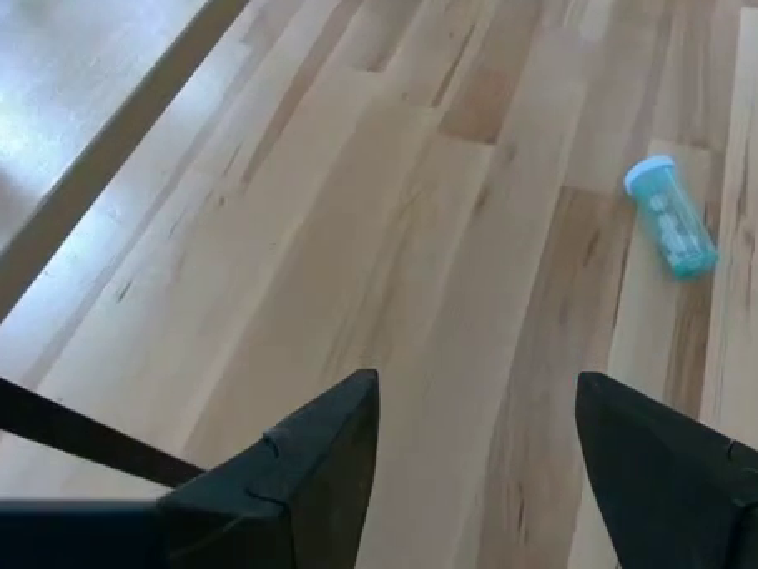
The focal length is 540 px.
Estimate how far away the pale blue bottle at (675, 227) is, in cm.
28.1
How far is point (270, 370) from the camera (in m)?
0.267
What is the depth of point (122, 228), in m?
0.312
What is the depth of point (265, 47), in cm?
38.3
